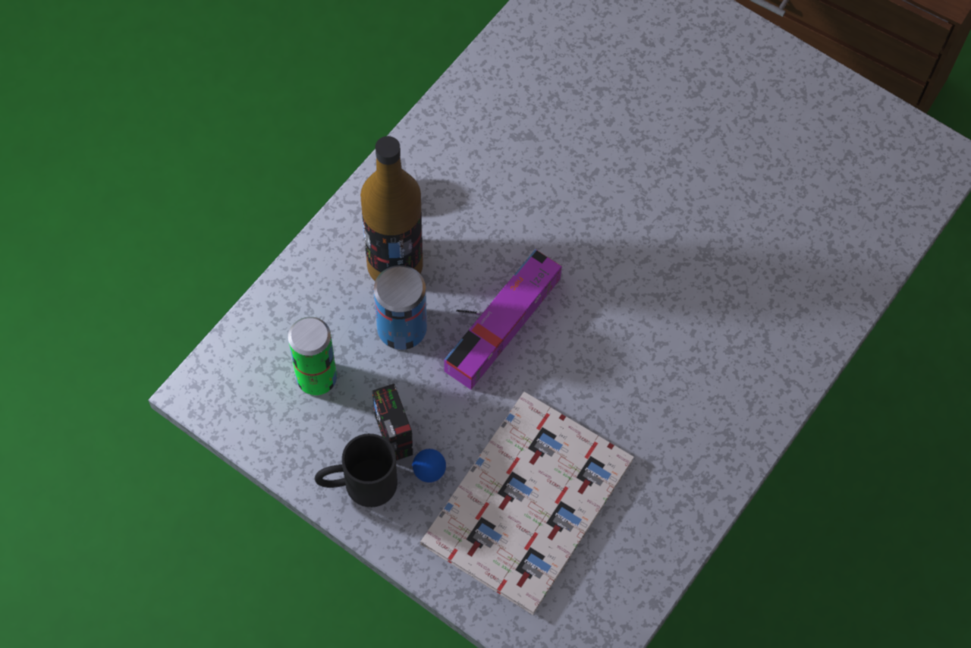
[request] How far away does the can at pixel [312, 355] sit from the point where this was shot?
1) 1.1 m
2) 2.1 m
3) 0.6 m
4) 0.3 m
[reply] 2)
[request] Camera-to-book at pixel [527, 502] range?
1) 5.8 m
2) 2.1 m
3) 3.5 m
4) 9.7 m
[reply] 2)
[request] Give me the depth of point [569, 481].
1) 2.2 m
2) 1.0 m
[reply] 1)
